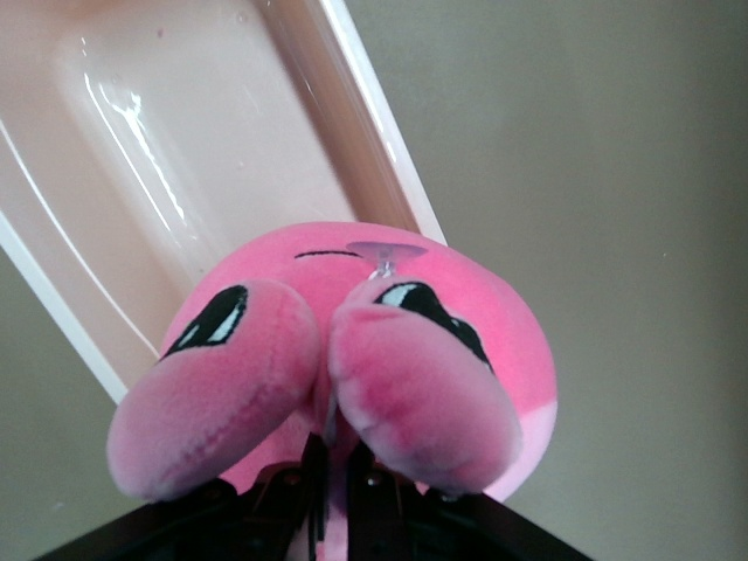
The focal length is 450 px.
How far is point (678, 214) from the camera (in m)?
0.441
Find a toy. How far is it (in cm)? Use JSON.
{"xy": [424, 361], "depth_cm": 10.6}
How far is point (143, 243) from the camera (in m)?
0.380
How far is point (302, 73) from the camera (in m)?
0.372
